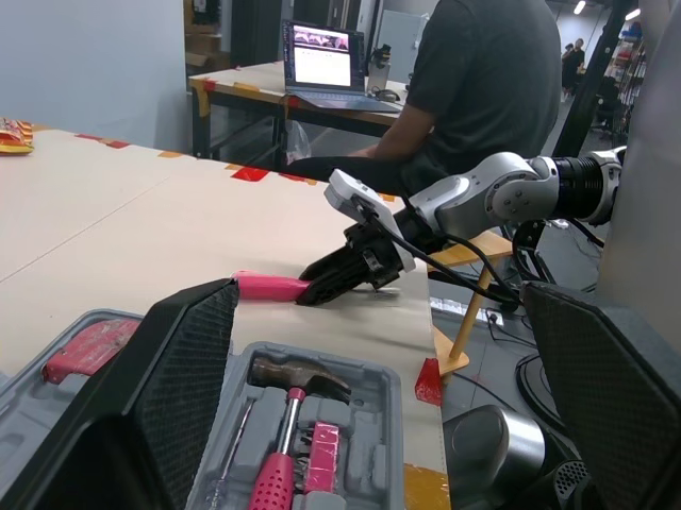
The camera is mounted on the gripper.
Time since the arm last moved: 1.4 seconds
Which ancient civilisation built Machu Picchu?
The Inca
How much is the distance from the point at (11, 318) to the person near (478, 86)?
91.1 centimeters
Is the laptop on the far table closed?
No, it's open.
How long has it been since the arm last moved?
It has been 1.4 seconds since the arm last moved.
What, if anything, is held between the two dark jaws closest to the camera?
The near jaws are open and do not seem to be holding anything.
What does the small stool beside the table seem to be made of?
The stool seems to be made of light-coloured wood.
